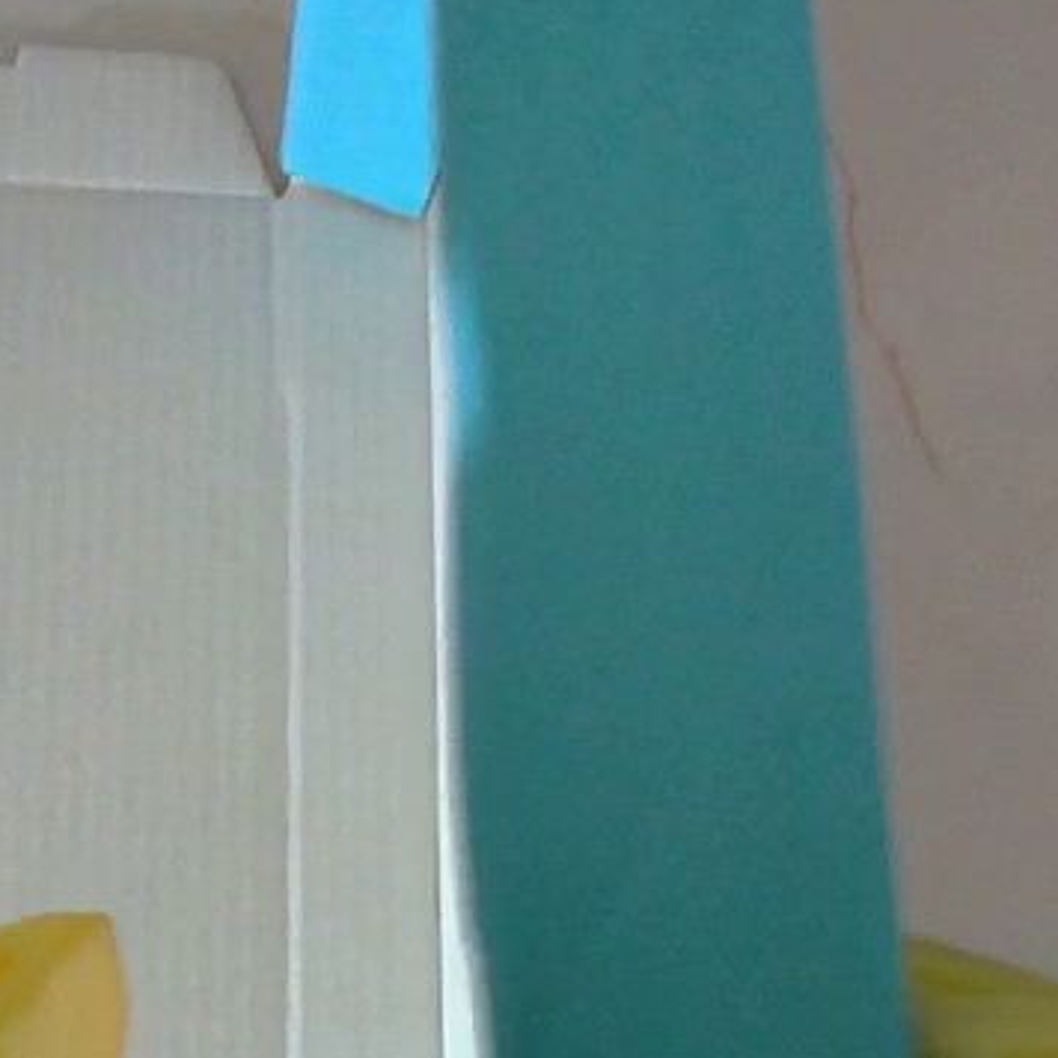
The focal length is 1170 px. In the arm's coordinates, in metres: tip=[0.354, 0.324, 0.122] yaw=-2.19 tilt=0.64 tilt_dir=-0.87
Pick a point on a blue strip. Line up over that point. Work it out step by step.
Blue strip: at (361, 123)
Where the gripper would land: (460, 973)
Gap right in the image ~ -0.002 m
Gap up in the image ~ 0.114 m
Image right, in the arm's axes = (cos(yaw), sin(yaw)) = (cos(-2.19), sin(-2.19)) = (-0.580, -0.814)
Image up, in the arm's axes = (-sin(yaw), cos(yaw)) = (0.814, -0.580)
Move = gap right * image right + gap up * image up = -0.002 * (-0.580, -0.814) + 0.114 * (0.814, -0.580) = (0.094, -0.064) m
Goal = tip + move = (0.354, 0.324) + (0.094, -0.064) = (0.448, 0.260) m
Length of the move = sqrt(0.094**2 + (-0.064)**2) = 0.114 m
Lined up before moving (within 0.02 m)? 0.114 >= 0.02, so no
